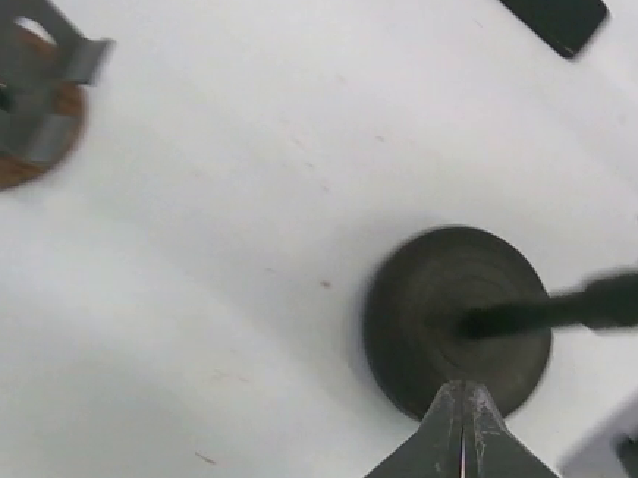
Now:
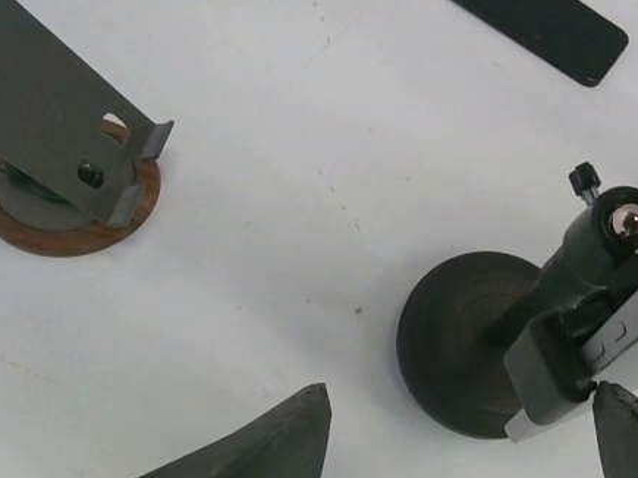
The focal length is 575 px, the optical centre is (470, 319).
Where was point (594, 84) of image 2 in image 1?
[573, 57]
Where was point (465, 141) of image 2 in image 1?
[442, 103]
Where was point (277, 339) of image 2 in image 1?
[232, 312]
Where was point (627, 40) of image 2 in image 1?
[606, 13]
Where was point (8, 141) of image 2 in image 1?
out of view
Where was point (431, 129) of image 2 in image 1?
[407, 86]
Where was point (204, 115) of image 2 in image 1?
[141, 33]
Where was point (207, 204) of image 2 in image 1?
[147, 145]
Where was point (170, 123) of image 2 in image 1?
[109, 42]
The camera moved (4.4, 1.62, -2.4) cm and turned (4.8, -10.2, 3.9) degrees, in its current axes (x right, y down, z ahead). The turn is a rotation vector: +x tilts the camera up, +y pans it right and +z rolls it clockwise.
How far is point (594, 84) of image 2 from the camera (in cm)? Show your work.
Same point in image 1: (573, 57)
Lens distortion: small
Corrected for the turn = (573, 57) rotated by (-4.8, 10.2, -3.9) degrees = (661, 93)
Disparity in x = 661 - 594 = 67 px
Pixels from centre = 661 - 470 = 191 px
Depth = (focal length * move right - pixels from centre * move ahead) / disparity = (575 * 4.4 - 191 * (-2.4)) / 67 = (2530 - (-458.4)) / 67 = 2988.4 / 67 = 44.6 cm
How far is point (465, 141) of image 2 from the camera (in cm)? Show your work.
Same point in image 1: (442, 103)
Lens distortion: small
Corrected for the turn = (442, 103) rotated by (-4.8, 10.2, -3.9) degrees = (531, 154)
Disparity in x = 531 - 465 = 66 px
Pixels from centre = 531 - 470 = 61 px
Depth = (focal length * move right - pixels from centre * move ahead) / disparity = (575 * 4.4 - 61 * (-2.4)) / 66 = (2530 - (-146.4)) / 66 = 2676.4 / 66 = 40.6 cm
